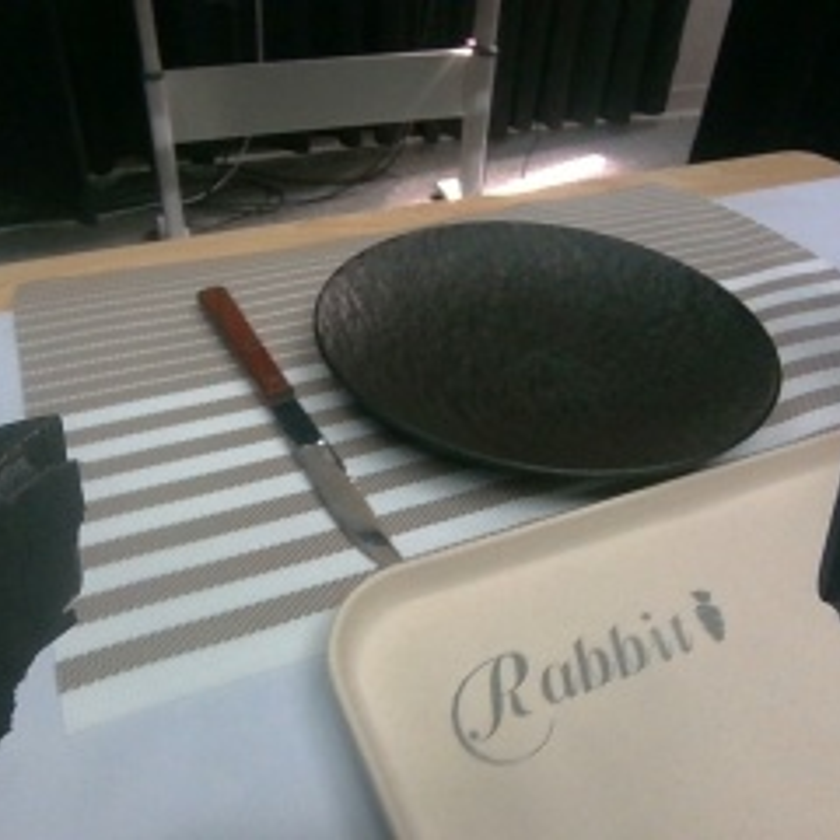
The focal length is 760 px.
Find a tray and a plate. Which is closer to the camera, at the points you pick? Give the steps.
Tray: pixel (750, 740), depth ~ 21.6 cm
Plate: pixel (554, 355), depth ~ 35.6 cm
Compare the depths: 21.6 < 35.6
Answer: tray
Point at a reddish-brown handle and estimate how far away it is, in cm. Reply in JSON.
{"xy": [222, 306], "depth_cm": 38.1}
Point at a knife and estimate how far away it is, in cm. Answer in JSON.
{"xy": [320, 460], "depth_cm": 30.0}
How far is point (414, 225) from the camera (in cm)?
52.9
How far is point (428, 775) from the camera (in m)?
0.205
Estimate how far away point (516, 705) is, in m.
0.222
